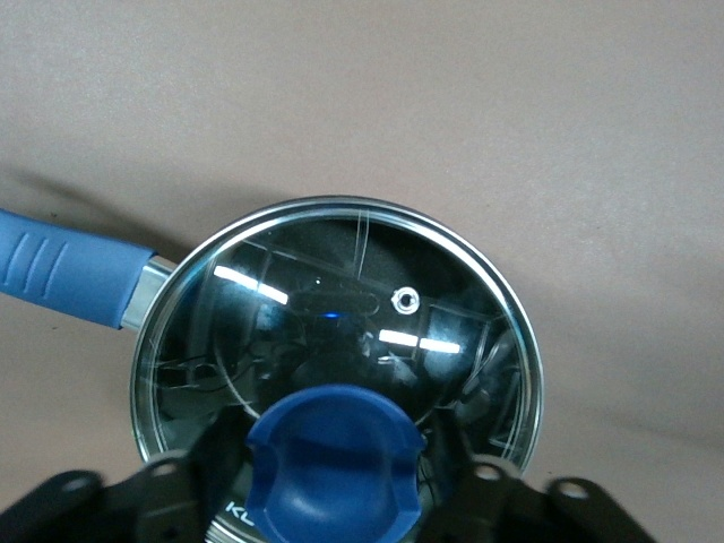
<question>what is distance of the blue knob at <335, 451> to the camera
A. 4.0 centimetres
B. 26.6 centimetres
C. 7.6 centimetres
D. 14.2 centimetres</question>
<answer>D</answer>
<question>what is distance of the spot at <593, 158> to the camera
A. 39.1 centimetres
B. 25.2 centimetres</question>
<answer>B</answer>
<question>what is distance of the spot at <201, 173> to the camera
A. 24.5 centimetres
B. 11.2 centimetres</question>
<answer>A</answer>
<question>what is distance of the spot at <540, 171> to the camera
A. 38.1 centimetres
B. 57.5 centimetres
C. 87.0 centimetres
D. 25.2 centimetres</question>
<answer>D</answer>
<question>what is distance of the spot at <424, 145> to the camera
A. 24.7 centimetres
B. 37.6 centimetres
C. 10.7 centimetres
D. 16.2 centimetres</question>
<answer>A</answer>
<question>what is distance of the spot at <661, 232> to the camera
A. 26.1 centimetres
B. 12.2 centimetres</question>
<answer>A</answer>
